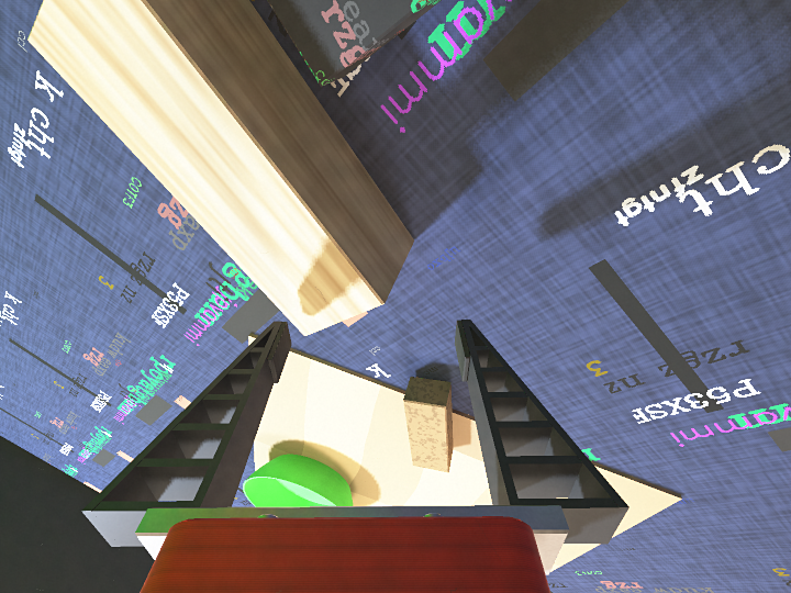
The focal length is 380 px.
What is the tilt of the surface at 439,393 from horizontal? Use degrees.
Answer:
90
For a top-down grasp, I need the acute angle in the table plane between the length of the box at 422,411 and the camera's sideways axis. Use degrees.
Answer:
84
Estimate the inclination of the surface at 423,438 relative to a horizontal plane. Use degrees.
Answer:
0
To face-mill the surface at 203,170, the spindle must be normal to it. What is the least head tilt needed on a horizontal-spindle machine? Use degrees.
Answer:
90
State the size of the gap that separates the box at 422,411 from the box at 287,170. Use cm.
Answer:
7.7
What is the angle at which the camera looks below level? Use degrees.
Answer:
49
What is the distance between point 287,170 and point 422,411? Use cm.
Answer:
15.5
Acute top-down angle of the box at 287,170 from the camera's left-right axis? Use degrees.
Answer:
54
